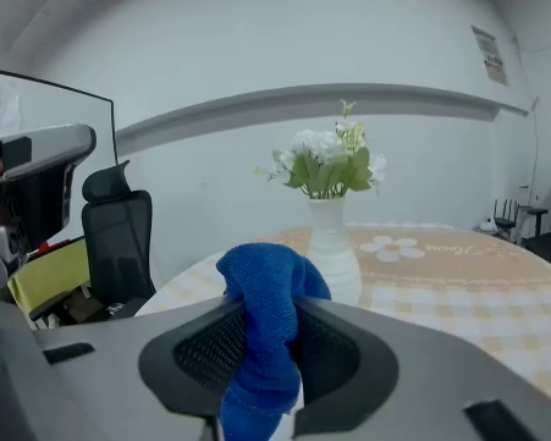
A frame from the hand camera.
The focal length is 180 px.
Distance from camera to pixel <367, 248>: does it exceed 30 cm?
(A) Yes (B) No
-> A
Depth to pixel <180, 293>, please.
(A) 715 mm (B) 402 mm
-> B
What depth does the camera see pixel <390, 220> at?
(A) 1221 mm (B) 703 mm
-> A
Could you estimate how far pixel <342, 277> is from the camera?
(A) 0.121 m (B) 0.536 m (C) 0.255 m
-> C
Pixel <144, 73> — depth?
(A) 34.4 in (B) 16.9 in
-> A
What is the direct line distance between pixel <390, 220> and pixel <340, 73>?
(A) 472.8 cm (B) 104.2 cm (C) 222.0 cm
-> B
